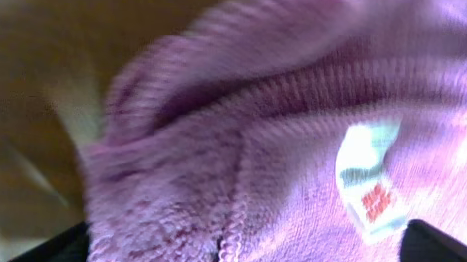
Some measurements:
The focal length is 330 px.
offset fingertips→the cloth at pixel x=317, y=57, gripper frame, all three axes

right 2.1 cm, up 4.5 cm and forward 3.0 cm

